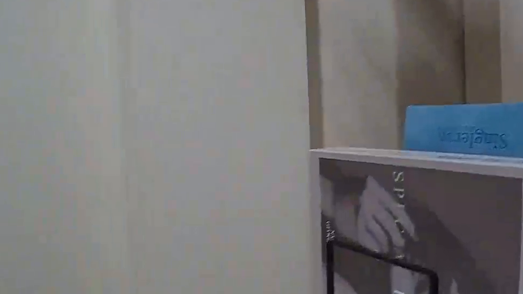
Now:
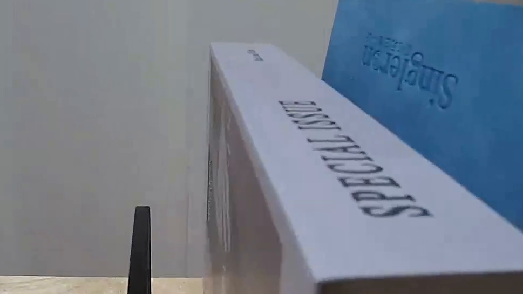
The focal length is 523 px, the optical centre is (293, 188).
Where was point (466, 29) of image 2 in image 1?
[506, 114]
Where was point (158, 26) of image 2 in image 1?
[93, 169]
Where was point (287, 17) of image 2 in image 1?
[216, 145]
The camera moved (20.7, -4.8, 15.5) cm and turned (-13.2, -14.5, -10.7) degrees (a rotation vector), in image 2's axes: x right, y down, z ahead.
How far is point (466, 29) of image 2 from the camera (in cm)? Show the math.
Match in image 1: (506, 114)
Lens distortion: small
Without the rotation = (506, 114) rotated by (13.2, 14.5, 10.7) degrees = (727, 27)
Shift in x = 727 − 466 = 261 px
Pixels from centre = 727 − 293 = 434 px
Depth = (focal length × move right − pixels from centre × move ahead) / shift = (523 × 20.7 − 434 × 15.5) / 261 = (10826.1 − 6727) / 261 = 4099.1 / 261 = 15.7 cm
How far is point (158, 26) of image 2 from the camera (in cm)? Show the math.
Match in image 1: (93, 169)
Lens distortion: small
Without the rotation = (93, 169) rotated by (13.2, 14.5, 10.7) degrees = (247, 26)
Shift in x = 247 − 158 = 89 px
Pixels from centre = 247 − 293 = -46 px
Depth = (focal length × move right − pixels from centre × move ahead) / shift = (523 × 20.7 − (-46) × 15.5) / 89 = (10826.1 − (-713)) / 89 = 11539.1 / 89 = 129.7 cm
